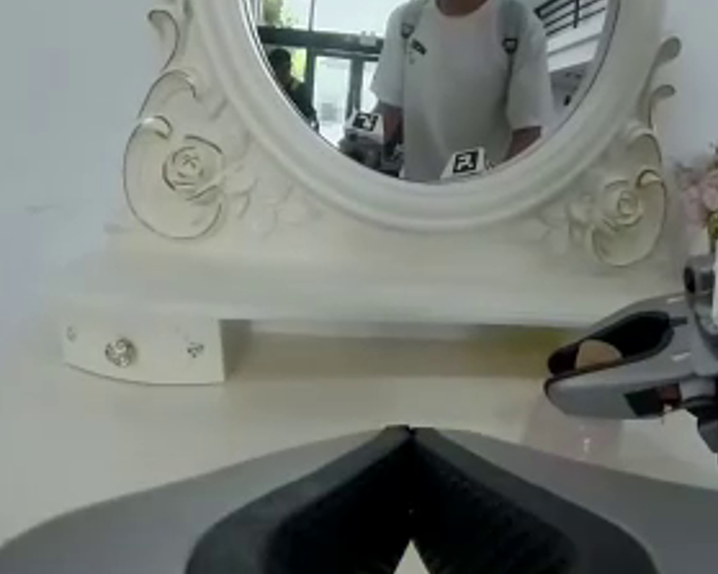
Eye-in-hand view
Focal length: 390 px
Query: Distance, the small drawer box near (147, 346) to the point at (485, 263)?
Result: 14.3 in
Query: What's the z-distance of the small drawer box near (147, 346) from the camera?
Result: 13.2 in
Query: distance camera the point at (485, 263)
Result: 17.2 in
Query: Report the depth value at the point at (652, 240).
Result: 16.8 in
